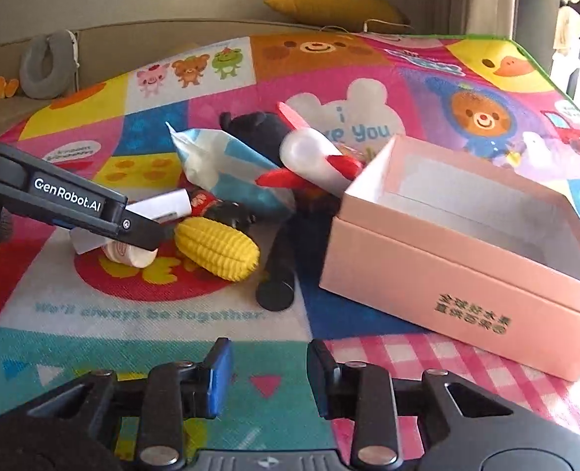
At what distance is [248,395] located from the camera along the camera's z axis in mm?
166

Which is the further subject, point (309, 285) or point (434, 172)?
point (434, 172)

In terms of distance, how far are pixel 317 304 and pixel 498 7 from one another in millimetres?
722

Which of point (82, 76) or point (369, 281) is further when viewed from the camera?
point (82, 76)

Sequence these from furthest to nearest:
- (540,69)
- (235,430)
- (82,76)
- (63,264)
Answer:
(82,76)
(540,69)
(63,264)
(235,430)

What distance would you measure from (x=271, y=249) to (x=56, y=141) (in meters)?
0.416

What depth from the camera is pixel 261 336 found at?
0.661ft

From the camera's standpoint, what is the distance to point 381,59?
482mm

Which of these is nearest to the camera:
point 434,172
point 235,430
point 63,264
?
point 235,430

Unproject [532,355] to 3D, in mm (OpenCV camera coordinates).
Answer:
(155, 73, 189)

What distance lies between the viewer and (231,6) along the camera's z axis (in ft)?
3.867

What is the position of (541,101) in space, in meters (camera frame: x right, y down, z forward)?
(0.409, -0.223, 0.470)

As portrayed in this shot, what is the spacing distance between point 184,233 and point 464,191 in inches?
10.95

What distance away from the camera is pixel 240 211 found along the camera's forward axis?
27.0cm

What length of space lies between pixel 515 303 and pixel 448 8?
0.831 metres

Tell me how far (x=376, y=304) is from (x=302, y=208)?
10.9cm

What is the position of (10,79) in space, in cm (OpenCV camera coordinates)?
(-125.7, -74.7, 121.9)

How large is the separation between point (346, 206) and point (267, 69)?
349mm

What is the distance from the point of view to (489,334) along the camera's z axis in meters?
0.198

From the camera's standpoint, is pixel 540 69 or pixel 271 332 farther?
pixel 540 69

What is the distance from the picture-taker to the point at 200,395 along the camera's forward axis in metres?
0.088

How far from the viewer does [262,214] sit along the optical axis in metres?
0.281

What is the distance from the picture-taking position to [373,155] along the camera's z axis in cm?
42.4
